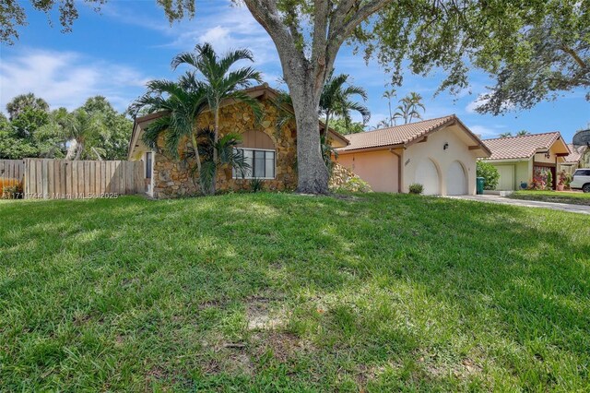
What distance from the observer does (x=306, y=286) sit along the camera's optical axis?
2.90 m

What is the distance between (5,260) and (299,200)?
4581 millimetres

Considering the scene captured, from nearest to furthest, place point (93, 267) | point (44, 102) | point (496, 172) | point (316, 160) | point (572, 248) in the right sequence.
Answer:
point (93, 267)
point (572, 248)
point (316, 160)
point (496, 172)
point (44, 102)

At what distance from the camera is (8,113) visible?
102 ft

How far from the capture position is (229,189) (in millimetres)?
11039

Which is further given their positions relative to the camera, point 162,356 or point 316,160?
point 316,160

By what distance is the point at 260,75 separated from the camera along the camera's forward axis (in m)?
9.61

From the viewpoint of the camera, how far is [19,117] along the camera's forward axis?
27.6m

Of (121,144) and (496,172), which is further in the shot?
(121,144)

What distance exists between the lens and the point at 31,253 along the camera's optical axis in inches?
142

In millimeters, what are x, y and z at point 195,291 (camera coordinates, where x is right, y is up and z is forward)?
(-846, -814, 2703)

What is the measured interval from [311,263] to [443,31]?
37.3 feet

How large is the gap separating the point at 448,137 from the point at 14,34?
1860 cm

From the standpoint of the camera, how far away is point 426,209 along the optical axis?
6801 mm

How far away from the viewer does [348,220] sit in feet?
17.2

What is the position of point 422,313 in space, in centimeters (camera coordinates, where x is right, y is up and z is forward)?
(102, -93, 253)

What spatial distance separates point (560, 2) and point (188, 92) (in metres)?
11.5

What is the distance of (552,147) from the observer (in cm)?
2328

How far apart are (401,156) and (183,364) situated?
49.6ft

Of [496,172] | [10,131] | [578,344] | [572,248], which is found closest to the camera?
[578,344]

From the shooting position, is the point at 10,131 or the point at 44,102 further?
the point at 44,102

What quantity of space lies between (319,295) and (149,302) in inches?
55.0

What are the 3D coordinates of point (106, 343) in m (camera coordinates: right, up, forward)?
(-1.23, -0.96, 2.06)
